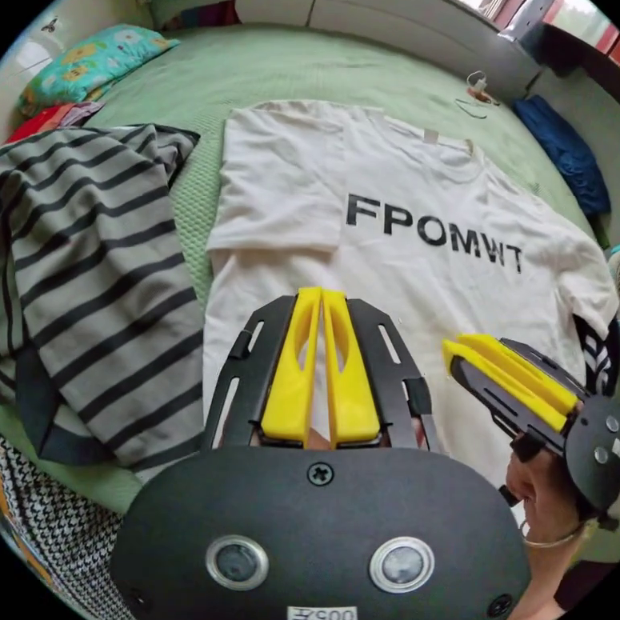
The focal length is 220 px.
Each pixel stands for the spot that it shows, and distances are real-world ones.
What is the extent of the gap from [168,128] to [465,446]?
0.506 meters

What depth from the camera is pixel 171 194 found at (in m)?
0.208

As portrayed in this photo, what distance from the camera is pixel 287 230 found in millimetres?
212

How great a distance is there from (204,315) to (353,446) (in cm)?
16.5

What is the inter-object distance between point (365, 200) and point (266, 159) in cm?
12.8

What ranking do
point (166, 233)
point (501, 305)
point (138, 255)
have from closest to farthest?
point (138, 255)
point (166, 233)
point (501, 305)

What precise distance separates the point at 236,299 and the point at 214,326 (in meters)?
0.030

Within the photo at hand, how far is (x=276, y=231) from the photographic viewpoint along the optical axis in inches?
8.23

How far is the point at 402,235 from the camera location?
0.233 meters

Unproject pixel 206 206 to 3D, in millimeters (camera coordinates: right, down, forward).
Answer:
(-112, -108, 211)

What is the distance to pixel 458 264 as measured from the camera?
0.233 meters

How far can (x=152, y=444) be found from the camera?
0.154 m

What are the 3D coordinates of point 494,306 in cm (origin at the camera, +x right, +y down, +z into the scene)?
(23.2, -0.3, 22.4)

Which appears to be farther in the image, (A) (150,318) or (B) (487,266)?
(B) (487,266)

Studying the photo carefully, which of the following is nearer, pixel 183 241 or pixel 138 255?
pixel 138 255

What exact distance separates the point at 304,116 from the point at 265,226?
0.702ft

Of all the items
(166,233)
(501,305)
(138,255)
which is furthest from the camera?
(501,305)

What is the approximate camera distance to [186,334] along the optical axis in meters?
0.169

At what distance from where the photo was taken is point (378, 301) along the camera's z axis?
213 mm

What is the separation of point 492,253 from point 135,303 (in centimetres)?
41.3

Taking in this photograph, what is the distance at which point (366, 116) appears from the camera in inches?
11.17

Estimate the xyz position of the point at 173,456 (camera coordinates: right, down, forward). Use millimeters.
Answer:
(-124, 130, 155)

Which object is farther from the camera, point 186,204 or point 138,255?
point 186,204
